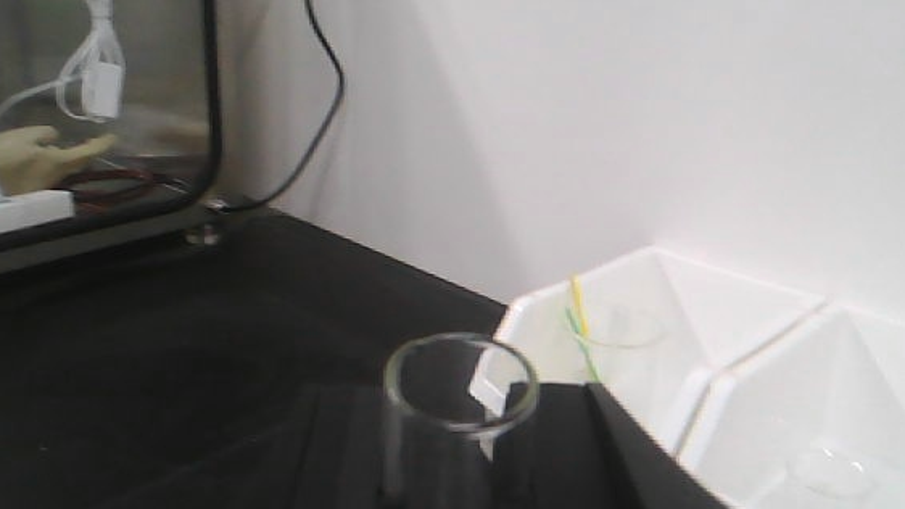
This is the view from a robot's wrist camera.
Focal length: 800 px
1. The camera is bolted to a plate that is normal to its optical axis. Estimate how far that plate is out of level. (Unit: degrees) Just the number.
70
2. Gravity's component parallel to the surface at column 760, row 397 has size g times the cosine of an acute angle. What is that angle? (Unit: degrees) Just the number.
11
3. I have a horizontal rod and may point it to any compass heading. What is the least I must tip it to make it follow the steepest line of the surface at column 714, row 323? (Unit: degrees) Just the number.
76
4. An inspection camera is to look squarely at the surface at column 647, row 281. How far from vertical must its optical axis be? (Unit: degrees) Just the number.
47
